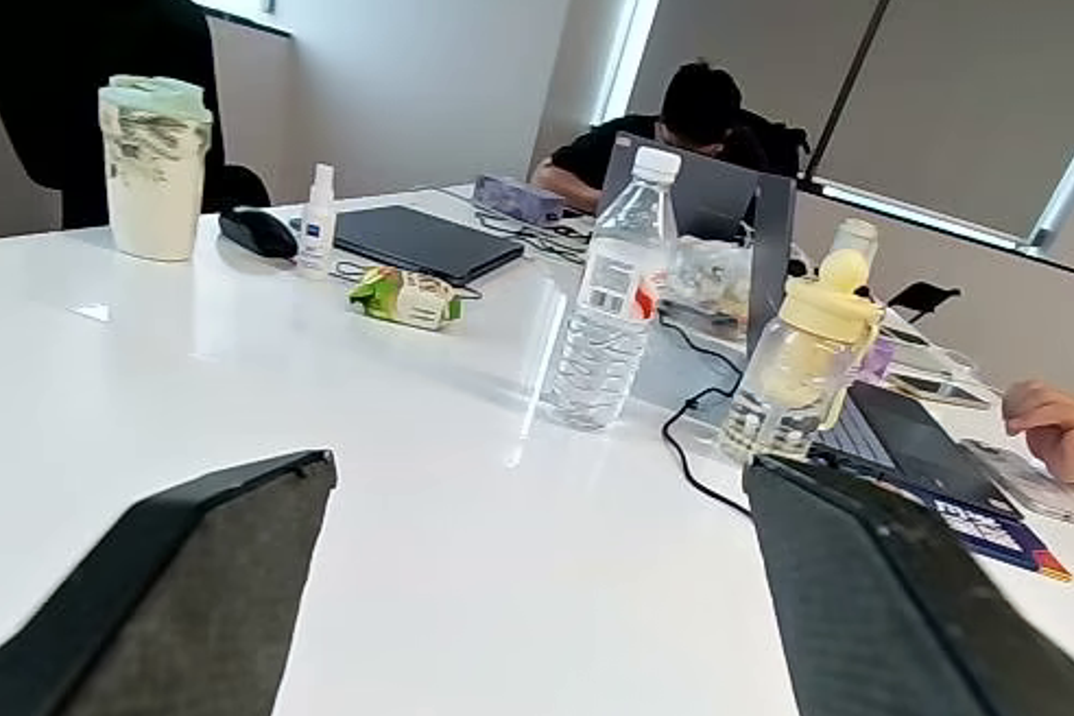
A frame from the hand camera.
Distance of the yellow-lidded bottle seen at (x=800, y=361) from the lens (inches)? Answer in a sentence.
From where the picture was taken, the yellow-lidded bottle seen at (x=800, y=361) is about 24.2 inches away.
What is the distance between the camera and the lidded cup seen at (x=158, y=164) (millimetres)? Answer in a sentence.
Relative to the camera, the lidded cup seen at (x=158, y=164) sits at a depth of 660 millimetres.
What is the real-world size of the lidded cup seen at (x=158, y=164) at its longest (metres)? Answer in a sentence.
The span of the lidded cup seen at (x=158, y=164) along its longest direction is 0.174 metres.
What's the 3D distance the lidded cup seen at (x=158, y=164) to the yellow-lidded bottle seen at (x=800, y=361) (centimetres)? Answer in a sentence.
The distance of the lidded cup seen at (x=158, y=164) from the yellow-lidded bottle seen at (x=800, y=361) is about 65.7 centimetres.
